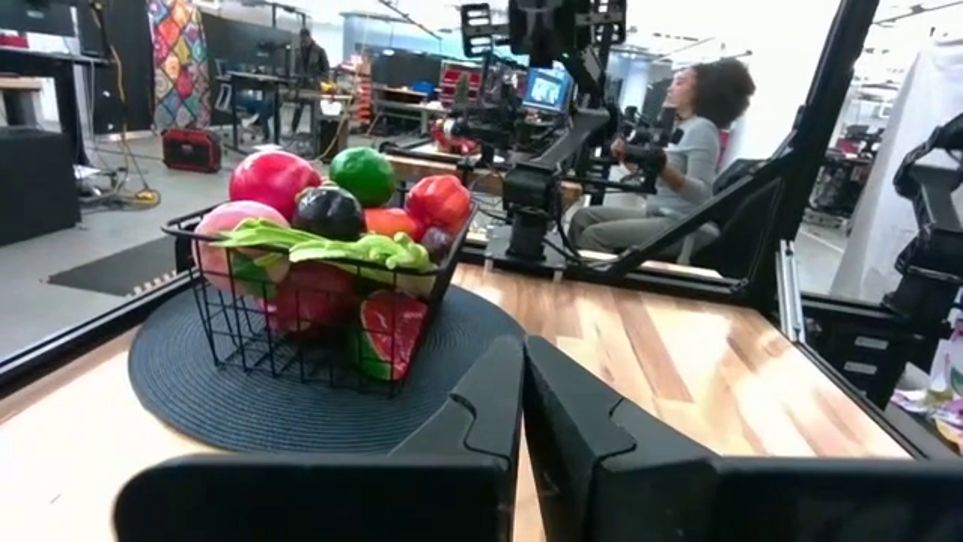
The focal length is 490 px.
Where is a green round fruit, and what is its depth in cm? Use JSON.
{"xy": [363, 172], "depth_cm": 49.7}
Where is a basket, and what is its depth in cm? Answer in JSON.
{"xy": [325, 328], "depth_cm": 44.9}
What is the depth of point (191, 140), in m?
4.69
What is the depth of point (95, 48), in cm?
365.2
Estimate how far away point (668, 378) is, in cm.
50.1
